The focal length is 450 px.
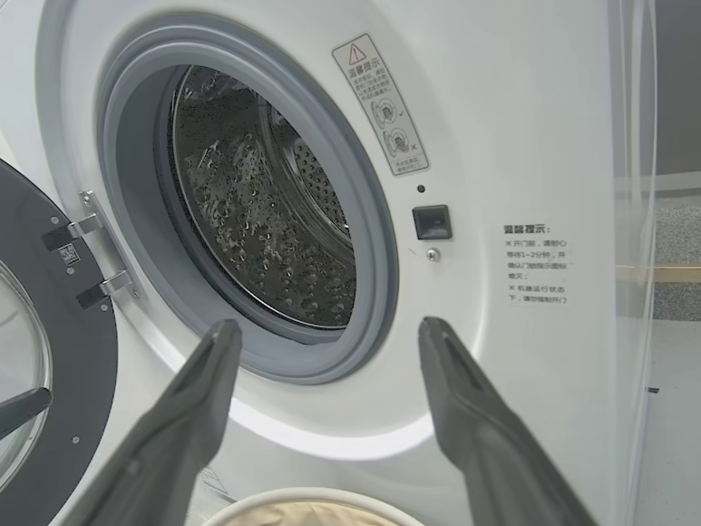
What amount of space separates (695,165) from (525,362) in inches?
38.40

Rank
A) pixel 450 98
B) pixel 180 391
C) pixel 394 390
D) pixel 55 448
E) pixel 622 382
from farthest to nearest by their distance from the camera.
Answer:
pixel 55 448 → pixel 394 390 → pixel 622 382 → pixel 450 98 → pixel 180 391

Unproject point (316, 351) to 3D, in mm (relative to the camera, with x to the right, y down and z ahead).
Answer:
(-36, 89, 447)

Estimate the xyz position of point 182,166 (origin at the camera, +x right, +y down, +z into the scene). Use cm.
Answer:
(-19.7, -11.3, 50.8)

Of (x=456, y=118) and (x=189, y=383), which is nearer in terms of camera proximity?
(x=189, y=383)

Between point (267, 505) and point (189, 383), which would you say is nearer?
point (189, 383)

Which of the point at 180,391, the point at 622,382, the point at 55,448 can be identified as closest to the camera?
the point at 180,391

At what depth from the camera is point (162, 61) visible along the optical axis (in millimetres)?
335

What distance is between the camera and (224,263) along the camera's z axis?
521mm

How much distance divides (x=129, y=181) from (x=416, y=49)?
1.133 feet

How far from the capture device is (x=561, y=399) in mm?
271

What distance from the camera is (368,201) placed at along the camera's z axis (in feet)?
0.966

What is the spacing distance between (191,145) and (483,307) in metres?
0.400

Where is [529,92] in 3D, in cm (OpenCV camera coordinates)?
(8.1, -7.7, 20.5)

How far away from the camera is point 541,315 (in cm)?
25.3

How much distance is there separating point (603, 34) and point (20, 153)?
1.855ft

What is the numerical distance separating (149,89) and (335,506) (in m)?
0.437

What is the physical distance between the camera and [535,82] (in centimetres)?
20.1

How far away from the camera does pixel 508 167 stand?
8.85 inches

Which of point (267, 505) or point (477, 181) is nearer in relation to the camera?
point (477, 181)

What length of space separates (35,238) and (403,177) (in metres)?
0.396

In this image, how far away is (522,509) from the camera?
6.3 cm

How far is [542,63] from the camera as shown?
19.6 centimetres
